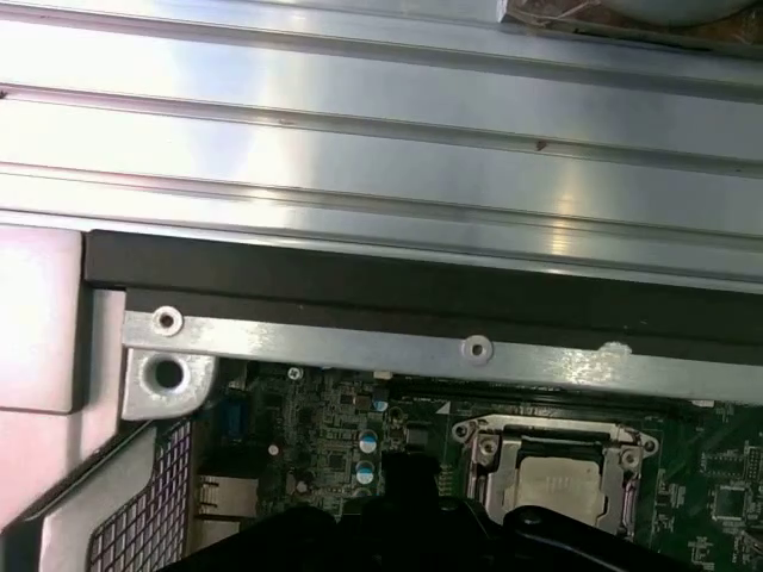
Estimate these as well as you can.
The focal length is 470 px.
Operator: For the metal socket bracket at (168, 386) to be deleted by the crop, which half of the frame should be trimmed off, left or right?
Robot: Left.
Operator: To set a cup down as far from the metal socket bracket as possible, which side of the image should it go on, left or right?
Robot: Right.
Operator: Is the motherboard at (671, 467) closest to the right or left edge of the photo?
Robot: Right.
